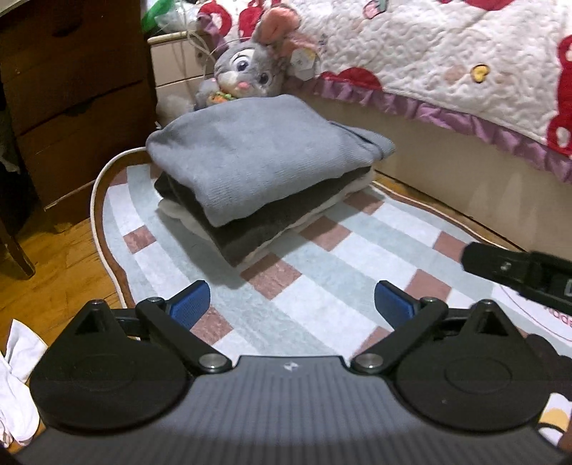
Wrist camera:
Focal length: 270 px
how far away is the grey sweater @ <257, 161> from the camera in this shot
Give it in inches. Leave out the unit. 13.4
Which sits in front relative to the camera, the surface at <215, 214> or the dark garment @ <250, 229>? surface at <215, 214>
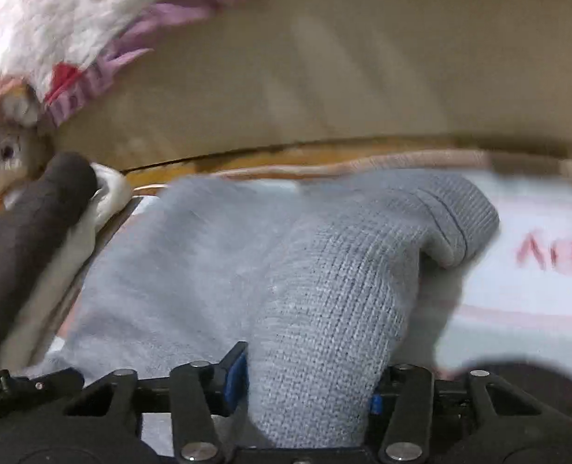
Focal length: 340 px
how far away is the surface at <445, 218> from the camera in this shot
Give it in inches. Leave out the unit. 6.5
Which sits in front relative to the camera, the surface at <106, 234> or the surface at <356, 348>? surface at <356, 348>
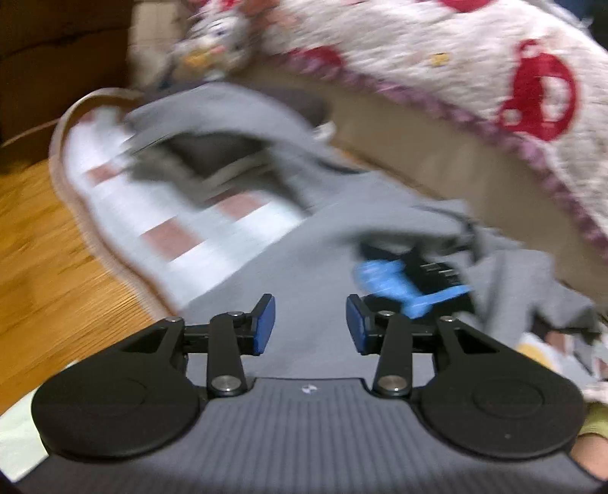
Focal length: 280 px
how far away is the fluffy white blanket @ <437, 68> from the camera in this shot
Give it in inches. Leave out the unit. 19.0
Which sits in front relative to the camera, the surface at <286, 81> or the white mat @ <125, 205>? white mat @ <125, 205>
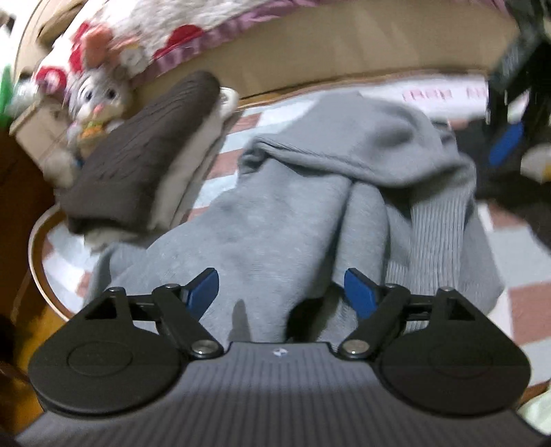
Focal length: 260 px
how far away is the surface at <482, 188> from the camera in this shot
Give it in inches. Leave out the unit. 7.4
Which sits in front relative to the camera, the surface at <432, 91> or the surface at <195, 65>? surface at <432, 91>
